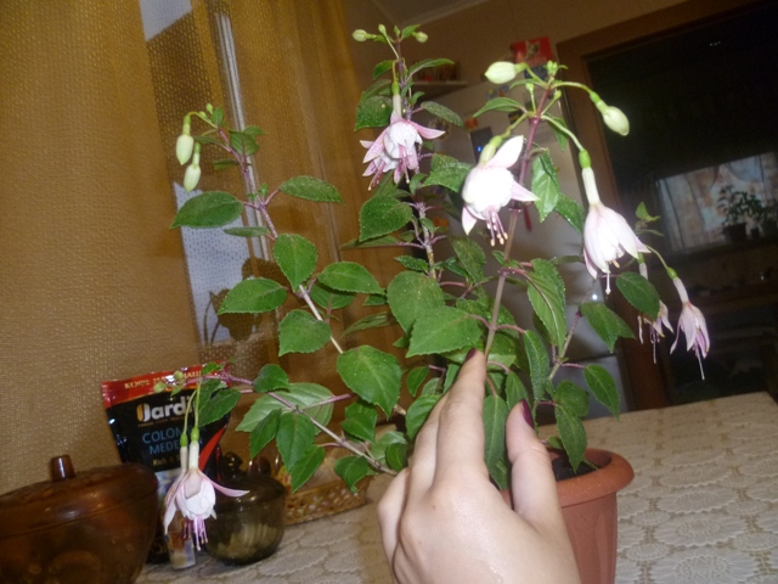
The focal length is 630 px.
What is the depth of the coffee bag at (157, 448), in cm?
72.0
